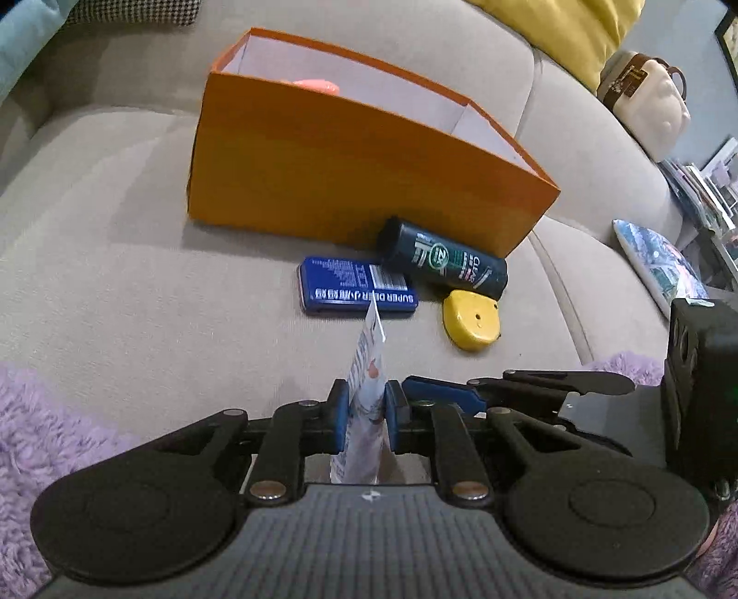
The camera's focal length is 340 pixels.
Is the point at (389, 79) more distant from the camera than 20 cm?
yes
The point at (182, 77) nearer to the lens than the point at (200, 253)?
no
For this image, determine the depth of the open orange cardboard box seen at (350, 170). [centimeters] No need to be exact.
21 cm from the camera.
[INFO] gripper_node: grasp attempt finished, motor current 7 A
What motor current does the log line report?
The log line reports a motor current of 7 A.
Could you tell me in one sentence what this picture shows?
A black gripper holds a thin, pale printed item above a beige sofa, where an open orange box and a few small objects are sitting.
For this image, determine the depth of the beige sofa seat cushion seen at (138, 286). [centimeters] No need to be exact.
Its depth is about 18 cm.
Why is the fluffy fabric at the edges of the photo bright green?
It's purple, not green.
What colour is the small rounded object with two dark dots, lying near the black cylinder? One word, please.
Yellow
